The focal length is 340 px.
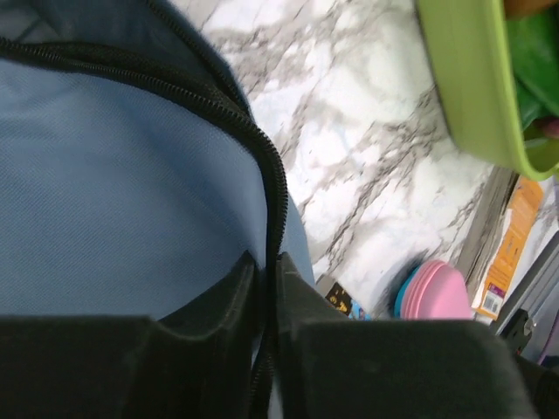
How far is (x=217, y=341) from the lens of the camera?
6.5 centimetres

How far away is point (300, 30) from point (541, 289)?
1.984 feet

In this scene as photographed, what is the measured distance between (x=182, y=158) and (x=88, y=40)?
0.076 metres

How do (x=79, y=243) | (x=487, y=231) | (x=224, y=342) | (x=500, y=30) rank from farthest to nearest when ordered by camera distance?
1. (x=487, y=231)
2. (x=500, y=30)
3. (x=79, y=243)
4. (x=224, y=342)

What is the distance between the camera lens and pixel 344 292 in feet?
0.967

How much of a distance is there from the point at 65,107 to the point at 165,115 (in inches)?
2.05

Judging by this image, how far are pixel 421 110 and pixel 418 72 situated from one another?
0.035 m

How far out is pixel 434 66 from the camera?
0.325 meters

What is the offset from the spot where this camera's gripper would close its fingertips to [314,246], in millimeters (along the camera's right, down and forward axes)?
(34, 9, 142)

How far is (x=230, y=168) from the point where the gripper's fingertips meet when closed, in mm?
41

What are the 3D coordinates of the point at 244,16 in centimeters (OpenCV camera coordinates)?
(-2.4, -13.1, 22.5)

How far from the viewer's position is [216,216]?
0.174 m

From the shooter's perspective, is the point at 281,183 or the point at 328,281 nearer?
the point at 281,183

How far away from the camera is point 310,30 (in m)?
0.254

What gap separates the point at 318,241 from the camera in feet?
0.961

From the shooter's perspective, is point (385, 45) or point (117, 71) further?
point (385, 45)

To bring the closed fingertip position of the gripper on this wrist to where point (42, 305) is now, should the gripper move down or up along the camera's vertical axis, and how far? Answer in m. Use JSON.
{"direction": "down", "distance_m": 0.028}

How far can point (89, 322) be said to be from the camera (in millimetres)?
34

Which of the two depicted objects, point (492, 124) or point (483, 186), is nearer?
point (492, 124)

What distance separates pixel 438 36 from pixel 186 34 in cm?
23.7

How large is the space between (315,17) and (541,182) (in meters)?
0.458

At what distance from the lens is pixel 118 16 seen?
0.165 metres

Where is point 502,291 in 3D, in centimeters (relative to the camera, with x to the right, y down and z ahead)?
(30.2, 10.6, 46.4)

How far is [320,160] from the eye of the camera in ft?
0.916

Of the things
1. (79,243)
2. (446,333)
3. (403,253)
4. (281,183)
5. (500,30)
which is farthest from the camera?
(403,253)

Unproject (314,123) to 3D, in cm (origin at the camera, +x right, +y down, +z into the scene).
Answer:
(2.6, -7.1, 27.0)

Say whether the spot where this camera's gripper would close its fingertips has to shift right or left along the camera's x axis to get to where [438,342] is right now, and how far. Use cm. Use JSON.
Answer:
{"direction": "right", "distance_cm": 2.1}
